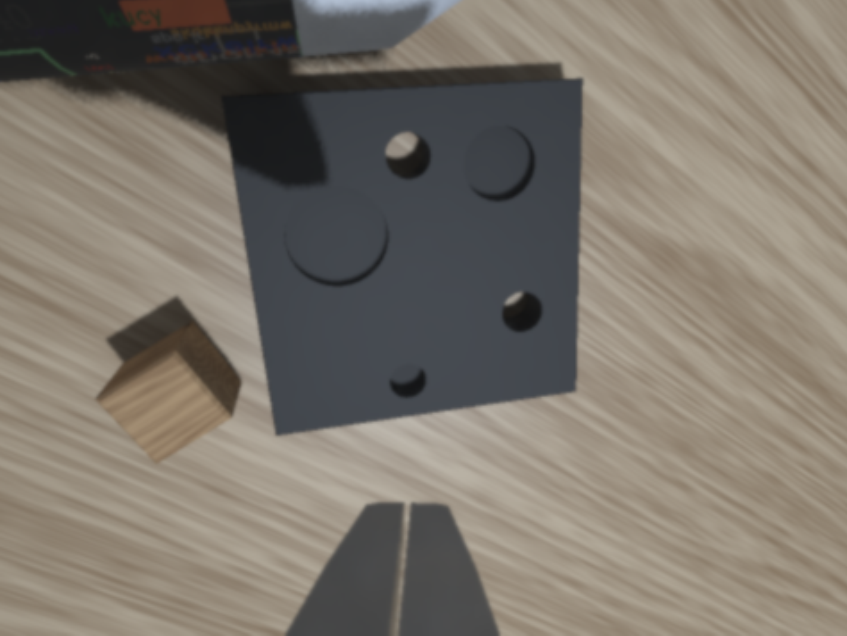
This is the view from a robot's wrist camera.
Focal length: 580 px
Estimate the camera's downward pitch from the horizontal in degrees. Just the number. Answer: 68
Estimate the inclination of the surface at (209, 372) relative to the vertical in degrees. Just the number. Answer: 0
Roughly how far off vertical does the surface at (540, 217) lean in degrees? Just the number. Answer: 90
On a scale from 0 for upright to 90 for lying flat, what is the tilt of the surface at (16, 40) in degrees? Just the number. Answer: 31
